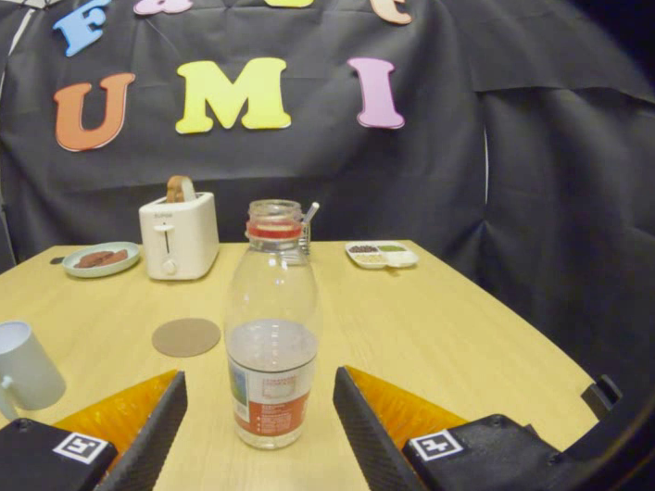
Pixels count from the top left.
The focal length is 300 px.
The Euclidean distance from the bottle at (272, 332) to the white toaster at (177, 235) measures 44 centimetres.
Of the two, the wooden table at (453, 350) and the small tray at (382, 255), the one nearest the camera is the wooden table.
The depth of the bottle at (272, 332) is 17 centimetres.
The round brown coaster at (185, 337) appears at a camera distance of 38 centimetres.
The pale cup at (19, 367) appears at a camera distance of 16 centimetres.
